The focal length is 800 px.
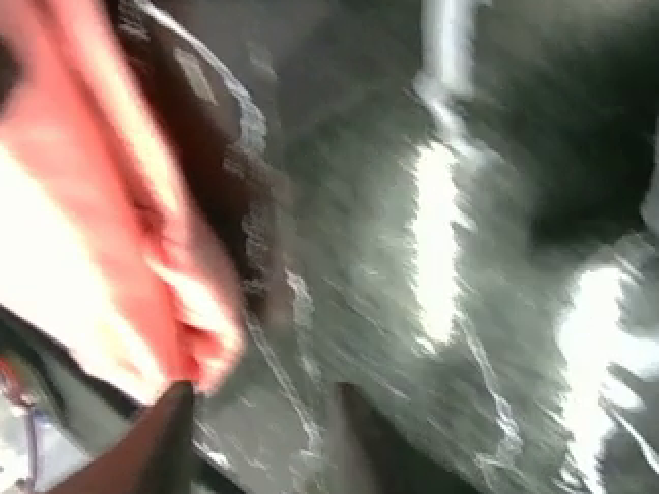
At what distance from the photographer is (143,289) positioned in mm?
217

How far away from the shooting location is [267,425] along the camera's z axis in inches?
10.52

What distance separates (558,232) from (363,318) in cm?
6.5

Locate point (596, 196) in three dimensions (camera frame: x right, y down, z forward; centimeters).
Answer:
(3.8, -0.7, 11.8)

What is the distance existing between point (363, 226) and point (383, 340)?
1.27 inches

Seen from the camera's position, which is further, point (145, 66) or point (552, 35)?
point (145, 66)

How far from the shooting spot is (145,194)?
0.209m

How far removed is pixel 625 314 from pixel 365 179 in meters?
0.053

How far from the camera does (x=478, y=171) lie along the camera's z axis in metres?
0.132

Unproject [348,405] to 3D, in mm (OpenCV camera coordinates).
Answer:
(3, 26, 131)

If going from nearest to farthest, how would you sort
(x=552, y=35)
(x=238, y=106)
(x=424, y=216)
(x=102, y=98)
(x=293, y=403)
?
1. (x=552, y=35)
2. (x=424, y=216)
3. (x=238, y=106)
4. (x=102, y=98)
5. (x=293, y=403)

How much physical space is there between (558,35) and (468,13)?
0.014 metres

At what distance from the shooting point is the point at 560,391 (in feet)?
0.489

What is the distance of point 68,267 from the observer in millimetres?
219

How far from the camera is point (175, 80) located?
0.179 metres

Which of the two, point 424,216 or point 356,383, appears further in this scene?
point 356,383

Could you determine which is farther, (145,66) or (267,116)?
(145,66)

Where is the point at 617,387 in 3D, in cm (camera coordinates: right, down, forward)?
(4.9, 2.4, 13.8)

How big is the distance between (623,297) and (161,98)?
0.114 metres

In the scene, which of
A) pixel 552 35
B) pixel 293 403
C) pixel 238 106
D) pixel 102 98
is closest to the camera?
pixel 552 35

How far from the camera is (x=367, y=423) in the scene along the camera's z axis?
119mm

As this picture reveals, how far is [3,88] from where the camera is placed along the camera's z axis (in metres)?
0.165

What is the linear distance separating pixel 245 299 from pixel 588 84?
0.429ft
